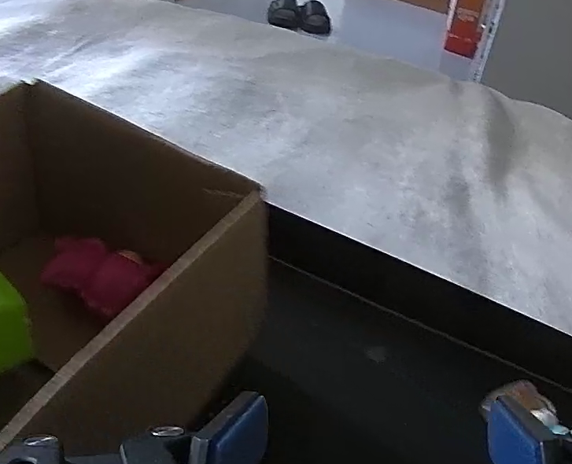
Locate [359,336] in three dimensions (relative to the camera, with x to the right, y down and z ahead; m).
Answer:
(0.035, 0.050, 0.276)

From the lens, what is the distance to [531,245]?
1.204 feet

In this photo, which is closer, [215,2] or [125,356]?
[125,356]

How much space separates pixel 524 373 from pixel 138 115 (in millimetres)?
339

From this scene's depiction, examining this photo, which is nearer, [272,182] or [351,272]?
[351,272]

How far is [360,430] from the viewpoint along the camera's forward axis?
0.235m

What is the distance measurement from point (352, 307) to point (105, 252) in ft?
0.408

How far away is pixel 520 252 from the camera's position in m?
0.360

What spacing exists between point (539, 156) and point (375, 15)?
1874mm

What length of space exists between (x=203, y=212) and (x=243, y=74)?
34.4cm

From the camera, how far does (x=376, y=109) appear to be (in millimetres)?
508

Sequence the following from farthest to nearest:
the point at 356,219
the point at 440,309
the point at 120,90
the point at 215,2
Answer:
the point at 215,2 > the point at 120,90 > the point at 356,219 > the point at 440,309

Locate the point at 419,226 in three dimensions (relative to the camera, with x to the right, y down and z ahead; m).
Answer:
(0.086, -0.004, 0.371)

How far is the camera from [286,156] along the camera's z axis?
16.88 inches

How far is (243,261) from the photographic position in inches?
8.11

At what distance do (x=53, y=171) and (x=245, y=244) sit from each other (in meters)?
0.124

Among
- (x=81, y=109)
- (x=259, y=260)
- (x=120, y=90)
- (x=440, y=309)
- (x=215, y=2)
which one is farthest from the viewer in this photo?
(x=215, y=2)

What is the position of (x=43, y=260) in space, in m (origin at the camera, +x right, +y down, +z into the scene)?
(-0.124, 0.013, 0.279)

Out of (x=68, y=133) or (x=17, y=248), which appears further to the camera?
(x=17, y=248)

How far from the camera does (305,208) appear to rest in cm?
37.4

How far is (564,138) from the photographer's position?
1.652 feet

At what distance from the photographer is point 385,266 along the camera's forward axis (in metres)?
0.283

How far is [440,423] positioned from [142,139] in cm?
17.4
